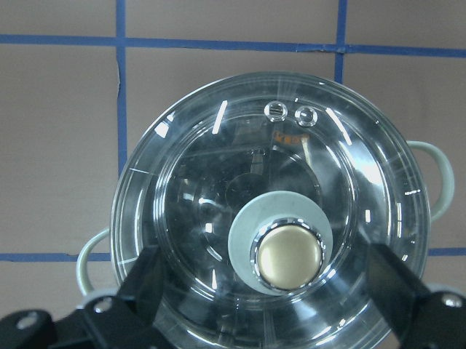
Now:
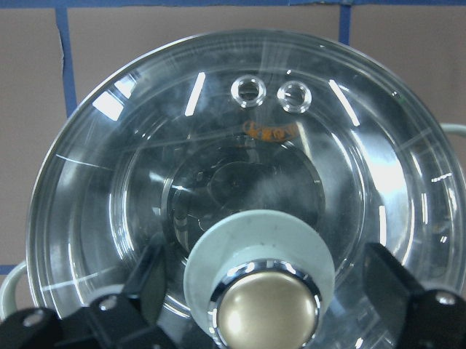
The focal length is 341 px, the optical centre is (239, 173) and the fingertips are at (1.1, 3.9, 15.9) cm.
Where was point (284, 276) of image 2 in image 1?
[300, 229]
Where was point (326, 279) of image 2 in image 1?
[328, 241]
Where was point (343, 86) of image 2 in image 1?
[337, 111]
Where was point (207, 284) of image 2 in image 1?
[246, 242]
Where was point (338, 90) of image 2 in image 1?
[333, 114]
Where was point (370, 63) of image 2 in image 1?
[357, 97]
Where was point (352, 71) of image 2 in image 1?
[344, 101]
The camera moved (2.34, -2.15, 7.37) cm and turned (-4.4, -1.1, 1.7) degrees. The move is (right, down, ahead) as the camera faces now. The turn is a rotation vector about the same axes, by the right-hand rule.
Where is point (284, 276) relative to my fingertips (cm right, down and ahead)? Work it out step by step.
Same point in image 1: (300, 229)
Lens distortion: small
With the camera's turn undone = (300, 229) rotated by (4.4, 1.1, -1.7) degrees = (307, 201)
Parallax in y = 201 - 276 = -75 px
Pixels from centre = 201 - 173 = 28 px
Depth = (focal length * move down - pixels from centre * move ahead) / parallax = (341 * (-2.15) - 28 * 7.37) / (-75) = (-733.15 - 206.36) / (-75) = -939.51 / (-75) = 12.5 cm
Right of the camera = (x - centre x) * depth / focal length = (284 - 239) * 12.5 / 341 = 1.6 cm
Down from the camera = (y - centre y) * depth / focal length = (276 - 173) * 12.5 / 341 = 3.8 cm
From the fingertips = (right, down, depth) - fingertips = (1.6, 3.8, 12.5) - (1.1, 3.9, 15.9) = (0.5, -0.1, -3.4) cm
If I closed now, would that point be between the fingertips? maybe
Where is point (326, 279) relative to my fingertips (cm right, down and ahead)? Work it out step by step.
Same point in image 1: (328, 241)
Lens distortion: small
With the camera's turn undone = (328, 241) rotated by (4.4, 1.1, -1.7) degrees = (336, 212)
Parallax in y = 212 - 279 = -67 px
Pixels from centre = 212 - 173 = 39 px
Depth = (focal length * move down - pixels from centre * move ahead) / parallax = (341 * (-2.15) - 39 * 7.37) / (-67) = (-733.15 - 287.43) / (-67) = -1020.58 / (-67) = 15.2 cm
Right of the camera = (x - centre x) * depth / focal length = (326 - 239) * 15.2 / 341 = 3.9 cm
Down from the camera = (y - centre y) * depth / focal length = (279 - 173) * 15.2 / 341 = 4.7 cm
From the fingertips = (right, down, depth) - fingertips = (3.9, 4.7, 15.2) - (1.1, 3.9, 15.9) = (2.8, 0.8, -0.7) cm
If I closed now, would that point be between the fingertips? maybe
